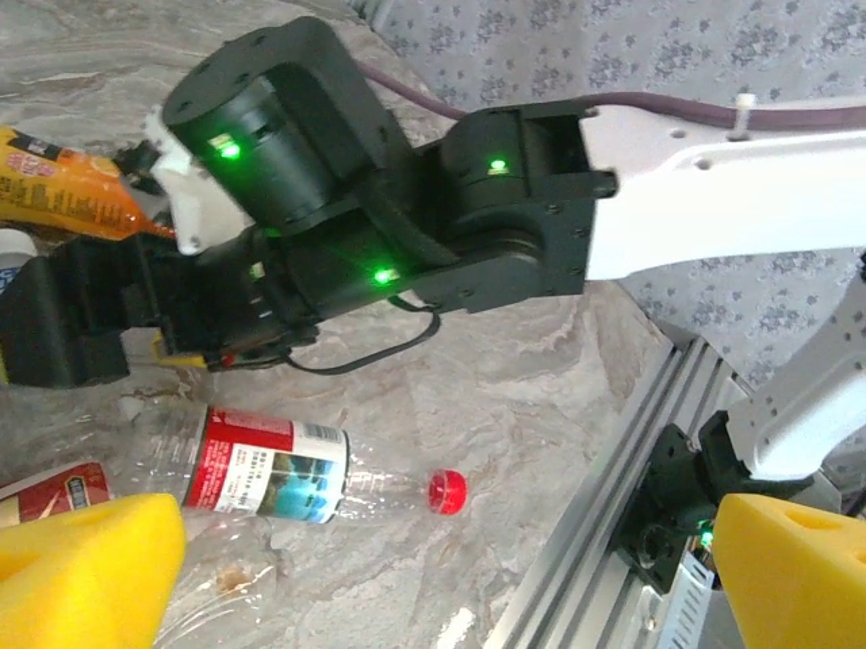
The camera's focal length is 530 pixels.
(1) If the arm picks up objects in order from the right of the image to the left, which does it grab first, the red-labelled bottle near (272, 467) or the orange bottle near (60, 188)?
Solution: The red-labelled bottle
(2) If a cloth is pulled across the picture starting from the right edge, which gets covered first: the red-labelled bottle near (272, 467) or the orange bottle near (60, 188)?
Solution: The red-labelled bottle
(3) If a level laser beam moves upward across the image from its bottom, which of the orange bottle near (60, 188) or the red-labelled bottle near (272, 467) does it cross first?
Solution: The red-labelled bottle
